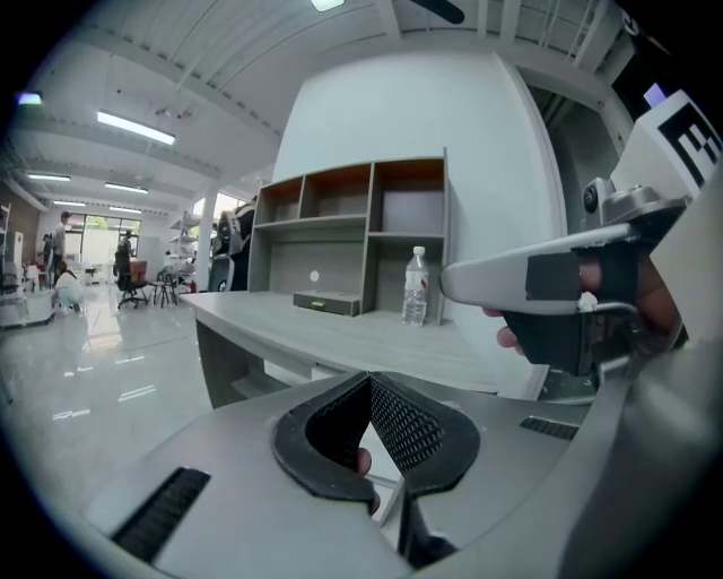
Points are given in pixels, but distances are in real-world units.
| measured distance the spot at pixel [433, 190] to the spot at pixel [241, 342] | 82 cm |
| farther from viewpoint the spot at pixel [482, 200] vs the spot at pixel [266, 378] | the spot at pixel [266, 378] |
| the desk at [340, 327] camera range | 42 cm |
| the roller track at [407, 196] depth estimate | no roller track visible |
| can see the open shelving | yes |
